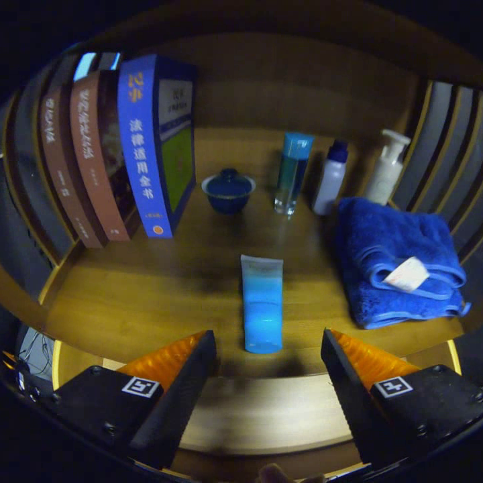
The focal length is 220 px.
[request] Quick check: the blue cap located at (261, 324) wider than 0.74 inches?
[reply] yep
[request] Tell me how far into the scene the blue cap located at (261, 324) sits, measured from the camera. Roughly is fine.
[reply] About 7 inches from the camera.
